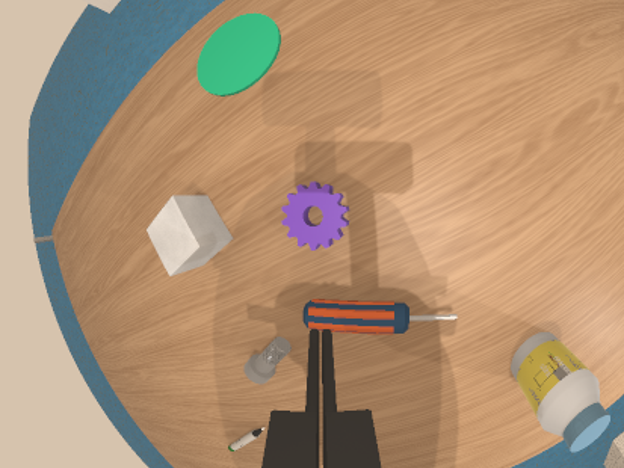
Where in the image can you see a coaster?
(237, 55)

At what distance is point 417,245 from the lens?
0.16m

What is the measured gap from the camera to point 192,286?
0.23 meters

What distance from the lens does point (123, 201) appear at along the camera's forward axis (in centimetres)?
24.8

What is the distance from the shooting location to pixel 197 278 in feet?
0.73

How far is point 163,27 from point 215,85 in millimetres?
1759

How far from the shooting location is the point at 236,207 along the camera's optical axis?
0.20 meters

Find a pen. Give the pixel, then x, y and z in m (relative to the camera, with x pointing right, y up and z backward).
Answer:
(245,440), at (-0.078, -0.243, -0.229)

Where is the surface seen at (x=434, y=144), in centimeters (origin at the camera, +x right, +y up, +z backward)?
(8.1, 5.8, -14.9)

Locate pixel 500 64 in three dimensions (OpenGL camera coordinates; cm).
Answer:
(13.9, 12.1, -12.2)

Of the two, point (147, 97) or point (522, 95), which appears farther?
point (147, 97)

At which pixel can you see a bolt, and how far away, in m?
(266, 361), 0.186 m

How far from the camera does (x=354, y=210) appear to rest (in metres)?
0.17

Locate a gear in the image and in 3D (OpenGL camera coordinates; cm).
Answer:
(301, 216), at (-0.7, 1.2, -17.1)

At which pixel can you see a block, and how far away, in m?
(188,233), 0.162 m

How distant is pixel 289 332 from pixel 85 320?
450 mm

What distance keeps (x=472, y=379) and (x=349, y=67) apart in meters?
0.26

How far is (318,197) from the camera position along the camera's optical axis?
0.17 metres

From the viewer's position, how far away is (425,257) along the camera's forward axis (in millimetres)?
161

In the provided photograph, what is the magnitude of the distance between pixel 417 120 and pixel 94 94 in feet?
8.37

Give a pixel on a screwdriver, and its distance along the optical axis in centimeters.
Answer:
[363,316], 15.7 centimeters

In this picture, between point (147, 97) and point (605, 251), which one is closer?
point (605, 251)
